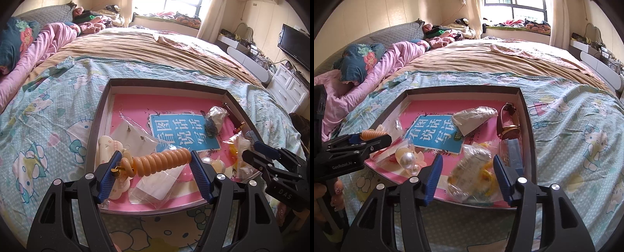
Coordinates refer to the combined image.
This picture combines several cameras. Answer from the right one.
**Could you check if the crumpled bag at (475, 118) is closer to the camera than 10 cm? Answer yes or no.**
no

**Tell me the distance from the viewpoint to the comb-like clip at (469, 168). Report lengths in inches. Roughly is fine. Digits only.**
5

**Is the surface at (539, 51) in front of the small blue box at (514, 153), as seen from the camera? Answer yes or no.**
no

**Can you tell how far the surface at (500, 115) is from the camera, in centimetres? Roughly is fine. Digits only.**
19

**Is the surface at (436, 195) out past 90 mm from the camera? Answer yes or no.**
yes

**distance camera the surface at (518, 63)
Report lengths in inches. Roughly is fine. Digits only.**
17

